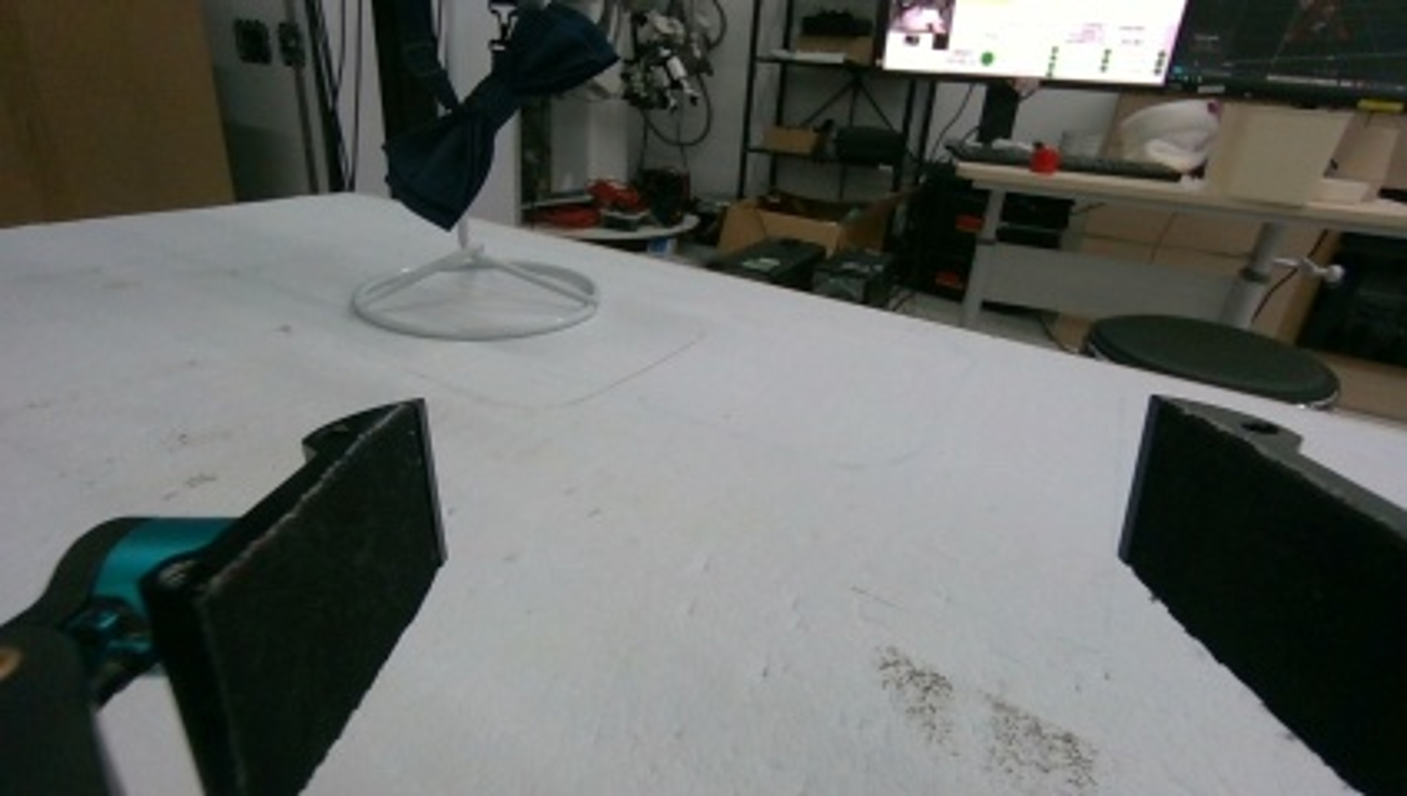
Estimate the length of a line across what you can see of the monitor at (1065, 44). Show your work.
Physical span: about 57.8 cm
Edges: (881, 44), (1173, 44)
Apparent span = 1173 - 881 = 292 px
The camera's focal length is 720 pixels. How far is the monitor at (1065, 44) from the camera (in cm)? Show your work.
Distance from the camera = focal length * physical span / apparent span = 720 * 57.8 / 292 = 142.5 cm
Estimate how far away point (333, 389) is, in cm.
30.1
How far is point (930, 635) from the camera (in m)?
0.194
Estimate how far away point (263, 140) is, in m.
2.125
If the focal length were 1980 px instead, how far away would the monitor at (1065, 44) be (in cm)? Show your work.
Distance from the camera = focal length * physical span / apparent span = 1980 * 57.8 / 292 = 391.9 cm
